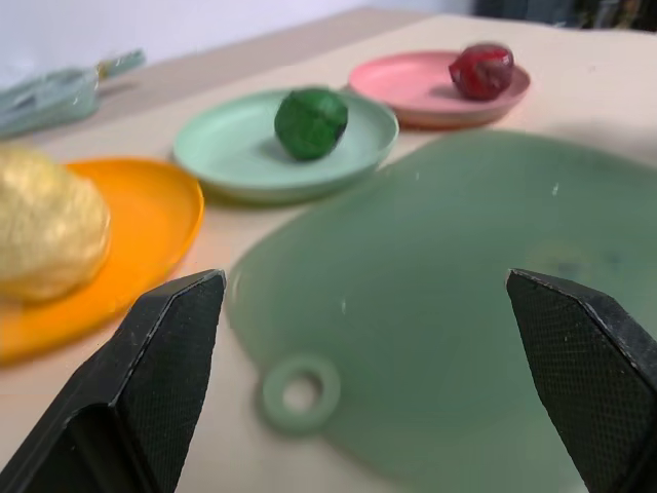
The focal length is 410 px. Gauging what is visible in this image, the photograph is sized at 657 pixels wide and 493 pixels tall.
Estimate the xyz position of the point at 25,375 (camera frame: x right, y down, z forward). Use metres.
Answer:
(-0.150, 0.063, 0.199)

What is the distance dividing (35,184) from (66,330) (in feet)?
0.25

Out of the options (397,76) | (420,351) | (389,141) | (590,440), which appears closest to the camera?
(590,440)

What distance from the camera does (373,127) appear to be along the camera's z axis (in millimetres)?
372

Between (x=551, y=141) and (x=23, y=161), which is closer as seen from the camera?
(x=23, y=161)

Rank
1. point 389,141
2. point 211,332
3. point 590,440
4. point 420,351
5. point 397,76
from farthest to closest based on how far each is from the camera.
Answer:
point 397,76
point 389,141
point 420,351
point 211,332
point 590,440

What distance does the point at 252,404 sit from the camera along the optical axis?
17.8cm

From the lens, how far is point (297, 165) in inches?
13.41

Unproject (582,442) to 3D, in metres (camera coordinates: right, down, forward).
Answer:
(0.046, 0.035, 0.072)

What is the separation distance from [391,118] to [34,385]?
1.024 feet

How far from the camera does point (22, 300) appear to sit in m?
0.23

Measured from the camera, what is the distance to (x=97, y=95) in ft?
1.78

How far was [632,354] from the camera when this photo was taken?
0.200ft

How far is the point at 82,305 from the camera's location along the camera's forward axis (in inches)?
8.88

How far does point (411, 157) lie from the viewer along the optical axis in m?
0.34

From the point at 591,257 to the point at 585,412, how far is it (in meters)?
0.20

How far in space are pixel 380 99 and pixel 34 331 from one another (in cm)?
37.7

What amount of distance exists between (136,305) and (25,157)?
0.608 ft

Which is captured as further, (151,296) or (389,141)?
(389,141)

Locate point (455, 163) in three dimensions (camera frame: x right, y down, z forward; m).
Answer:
(0.103, -0.069, 0.330)

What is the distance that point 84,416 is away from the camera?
0.180 feet

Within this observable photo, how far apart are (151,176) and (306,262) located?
16.3 centimetres

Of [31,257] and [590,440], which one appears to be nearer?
[590,440]
